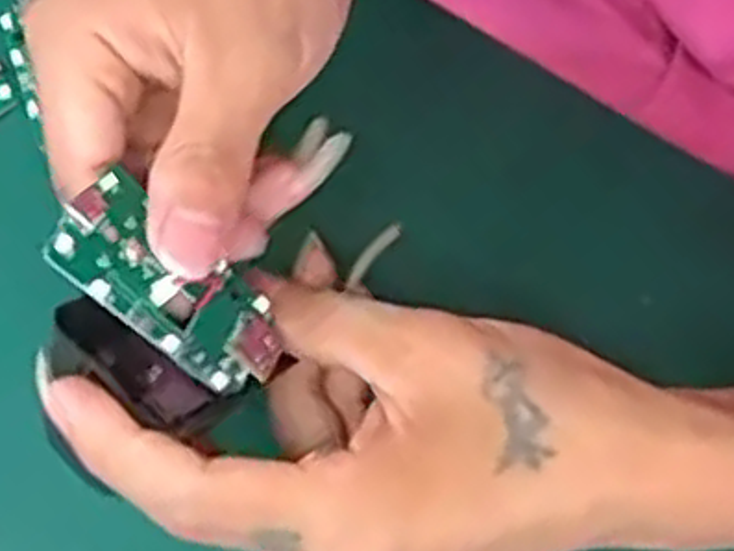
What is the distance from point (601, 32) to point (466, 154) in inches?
4.38

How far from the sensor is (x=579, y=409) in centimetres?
27.8

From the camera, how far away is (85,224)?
0.873 feet

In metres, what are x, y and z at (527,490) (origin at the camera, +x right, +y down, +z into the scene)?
(0.037, 0.050, 0.272)

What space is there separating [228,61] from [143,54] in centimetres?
2.3

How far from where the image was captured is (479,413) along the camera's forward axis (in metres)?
0.274

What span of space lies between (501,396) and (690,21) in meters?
0.222

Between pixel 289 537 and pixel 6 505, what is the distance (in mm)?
129

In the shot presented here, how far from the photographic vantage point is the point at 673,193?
369 millimetres

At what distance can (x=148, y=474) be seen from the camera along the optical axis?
0.248 meters

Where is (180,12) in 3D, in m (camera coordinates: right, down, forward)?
(-0.047, -0.066, 0.280)

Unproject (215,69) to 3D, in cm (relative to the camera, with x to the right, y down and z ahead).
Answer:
(-3.8, -5.1, 27.7)

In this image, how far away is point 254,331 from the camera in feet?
0.943

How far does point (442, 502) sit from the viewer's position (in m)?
0.261

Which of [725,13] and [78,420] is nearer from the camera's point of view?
[78,420]

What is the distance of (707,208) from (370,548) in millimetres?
172

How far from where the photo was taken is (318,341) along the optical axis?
293 millimetres

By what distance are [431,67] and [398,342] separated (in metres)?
0.131

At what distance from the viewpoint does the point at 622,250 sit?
1.200 ft

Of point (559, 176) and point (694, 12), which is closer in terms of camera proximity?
point (559, 176)

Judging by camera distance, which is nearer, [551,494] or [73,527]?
[551,494]

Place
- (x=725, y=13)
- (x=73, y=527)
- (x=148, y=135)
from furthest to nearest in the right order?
(x=725, y=13), (x=73, y=527), (x=148, y=135)

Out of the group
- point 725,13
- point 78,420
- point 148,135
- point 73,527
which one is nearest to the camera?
point 78,420
